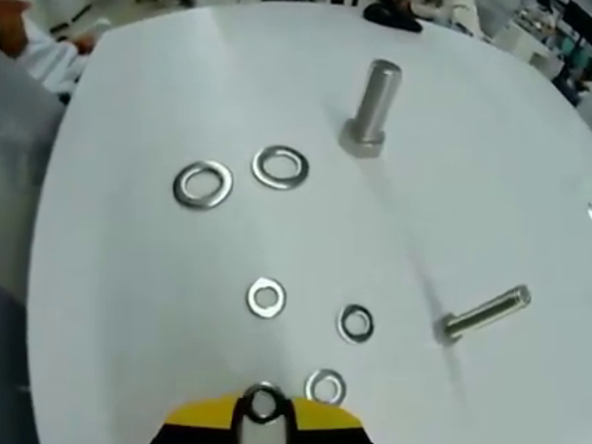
- Depth estimate for the small washer at (265,407), please. In centimeters, please. Just the number.
= 10.8
- From this vantage point, how far off is the surface at (152,141) (centimeters)? Just the number.
= 18.4
- Pick the farther one: the surface at (413,333) or the surface at (434,76).
= surface at (434,76)
- What's the as-the-crow-flies distance from the surface at (152,141) to the small washer at (265,407) (centimeters)? Just the number.
= 17.9
